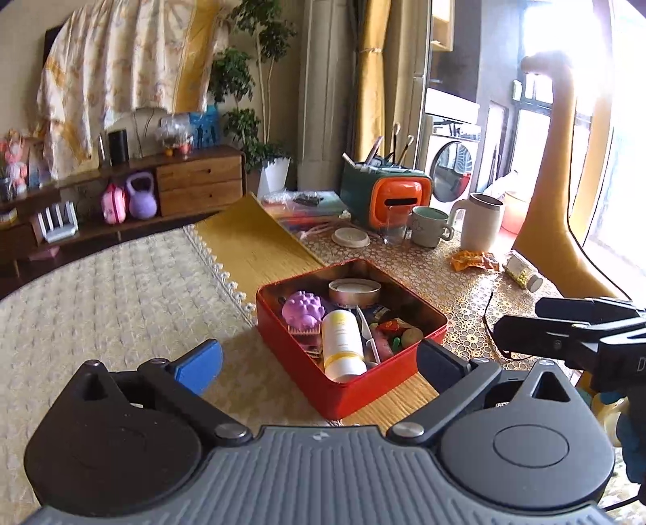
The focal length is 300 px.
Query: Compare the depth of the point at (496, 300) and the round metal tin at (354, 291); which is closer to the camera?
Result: Looking at the point at (496, 300) and the round metal tin at (354, 291), the camera sits closer to the round metal tin at (354, 291).
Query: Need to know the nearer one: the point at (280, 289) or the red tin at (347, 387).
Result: For the point at (280, 289) versus the red tin at (347, 387), closer to the camera is the red tin at (347, 387).
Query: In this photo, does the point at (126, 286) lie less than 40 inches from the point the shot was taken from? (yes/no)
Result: yes
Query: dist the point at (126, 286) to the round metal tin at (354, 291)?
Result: Taking depth into account, the point at (126, 286) and the round metal tin at (354, 291) are 15.5 inches apart.
